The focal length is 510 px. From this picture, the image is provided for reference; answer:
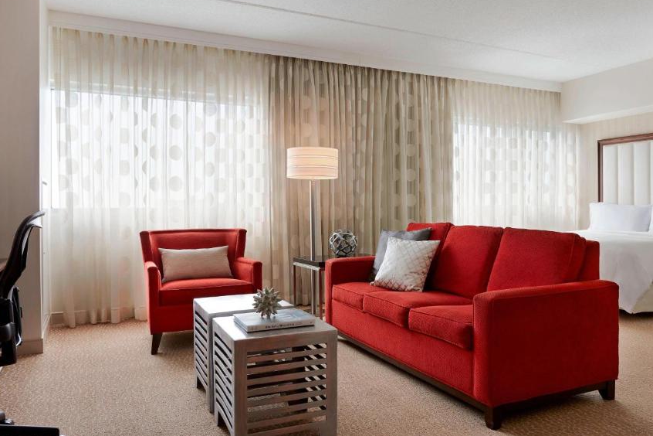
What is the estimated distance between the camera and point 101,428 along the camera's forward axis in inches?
97.0

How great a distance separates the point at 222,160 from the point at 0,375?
2.55 meters

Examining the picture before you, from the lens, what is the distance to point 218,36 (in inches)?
193

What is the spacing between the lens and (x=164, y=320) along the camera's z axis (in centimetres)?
372

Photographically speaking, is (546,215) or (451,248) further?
(546,215)

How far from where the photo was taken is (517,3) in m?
4.15

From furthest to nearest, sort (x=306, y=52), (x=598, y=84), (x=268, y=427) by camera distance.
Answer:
(x=598, y=84)
(x=306, y=52)
(x=268, y=427)

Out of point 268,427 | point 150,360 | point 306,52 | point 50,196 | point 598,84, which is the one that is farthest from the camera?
point 598,84

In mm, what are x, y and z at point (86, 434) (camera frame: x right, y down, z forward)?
(-1111, 1001, 2406)

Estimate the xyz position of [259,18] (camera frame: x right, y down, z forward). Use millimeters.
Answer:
(-580, -1741, 4464)

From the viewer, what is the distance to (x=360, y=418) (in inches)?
99.4

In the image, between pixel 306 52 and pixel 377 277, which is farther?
pixel 306 52

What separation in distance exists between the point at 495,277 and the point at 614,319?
2.25 ft

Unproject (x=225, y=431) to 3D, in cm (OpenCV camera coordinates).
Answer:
(-47, 100, 241)

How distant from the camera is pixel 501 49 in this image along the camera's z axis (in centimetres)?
540

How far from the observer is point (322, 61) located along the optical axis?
540 cm

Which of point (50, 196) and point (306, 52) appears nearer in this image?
point (50, 196)

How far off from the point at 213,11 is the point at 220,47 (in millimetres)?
612

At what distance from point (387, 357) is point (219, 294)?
53.6 inches

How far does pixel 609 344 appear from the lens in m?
2.69

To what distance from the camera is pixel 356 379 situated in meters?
3.10

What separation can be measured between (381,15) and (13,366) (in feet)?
12.7

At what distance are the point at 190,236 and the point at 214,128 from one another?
1137 mm
